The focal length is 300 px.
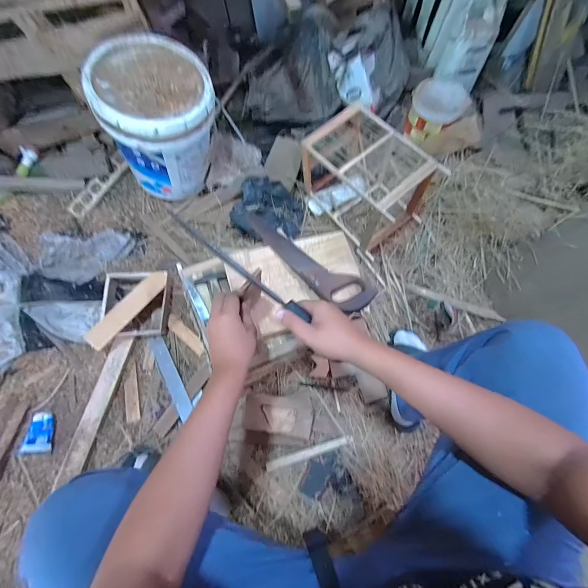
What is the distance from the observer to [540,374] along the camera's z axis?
1.373 ft

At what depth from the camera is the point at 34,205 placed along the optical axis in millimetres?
1006

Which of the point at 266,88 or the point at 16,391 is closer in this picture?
the point at 16,391

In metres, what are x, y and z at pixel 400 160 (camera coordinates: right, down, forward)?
(0.353, -0.443, 0.997)

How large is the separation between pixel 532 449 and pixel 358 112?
883mm

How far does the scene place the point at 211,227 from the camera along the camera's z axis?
1.016 meters

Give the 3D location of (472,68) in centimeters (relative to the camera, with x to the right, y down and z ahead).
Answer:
(66.0, -83.3, 110.9)

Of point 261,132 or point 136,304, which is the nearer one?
point 136,304

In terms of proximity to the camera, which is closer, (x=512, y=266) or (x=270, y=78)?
(x=512, y=266)

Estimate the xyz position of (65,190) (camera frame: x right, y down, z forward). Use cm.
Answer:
(-77.8, -35.2, 102.1)

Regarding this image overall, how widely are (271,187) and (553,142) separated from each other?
3.213 feet

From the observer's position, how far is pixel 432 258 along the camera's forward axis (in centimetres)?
98.4

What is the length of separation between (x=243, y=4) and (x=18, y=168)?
1051 mm

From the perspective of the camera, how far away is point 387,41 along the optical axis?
1.002 m

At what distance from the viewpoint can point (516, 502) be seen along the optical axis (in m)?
0.368

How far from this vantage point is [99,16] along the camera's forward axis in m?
0.749

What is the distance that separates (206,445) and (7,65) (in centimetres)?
109.6

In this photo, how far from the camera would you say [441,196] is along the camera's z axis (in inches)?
38.75

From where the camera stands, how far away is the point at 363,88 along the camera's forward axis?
40.94 inches

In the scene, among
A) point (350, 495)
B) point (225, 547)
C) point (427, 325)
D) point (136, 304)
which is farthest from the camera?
point (427, 325)

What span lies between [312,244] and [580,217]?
0.661 meters

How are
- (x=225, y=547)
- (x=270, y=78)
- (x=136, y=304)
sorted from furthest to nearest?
(x=270, y=78)
(x=136, y=304)
(x=225, y=547)

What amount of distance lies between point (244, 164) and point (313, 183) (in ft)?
0.814
